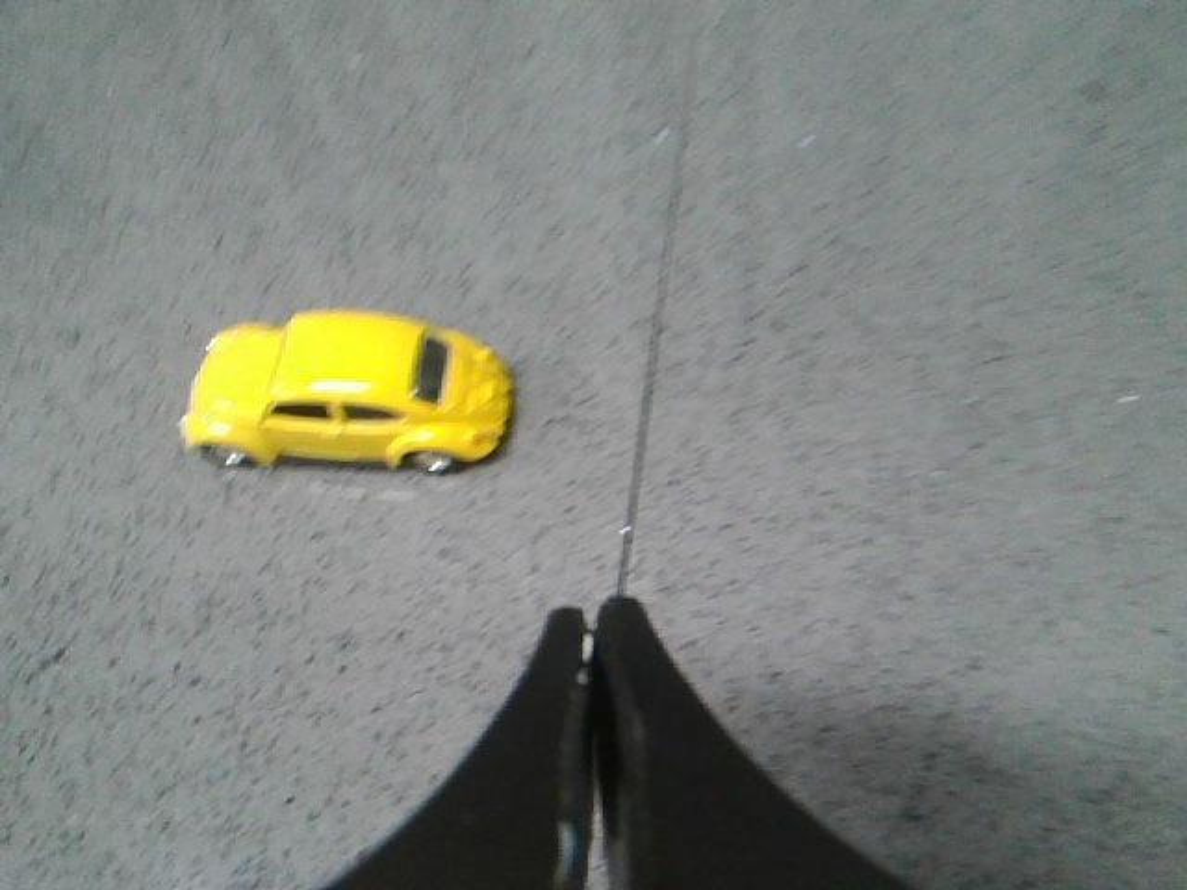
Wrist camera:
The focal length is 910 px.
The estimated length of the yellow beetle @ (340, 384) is 0.105 m.
